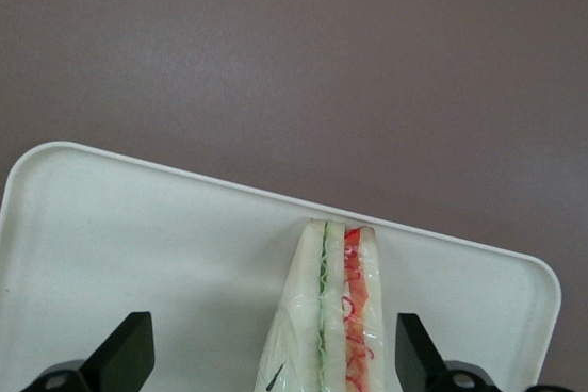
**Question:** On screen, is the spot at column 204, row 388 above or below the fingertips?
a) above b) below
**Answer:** b) below

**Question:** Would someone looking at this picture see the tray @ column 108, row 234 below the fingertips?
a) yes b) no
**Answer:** b) no

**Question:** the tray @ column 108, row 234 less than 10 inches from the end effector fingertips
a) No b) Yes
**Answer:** b) Yes

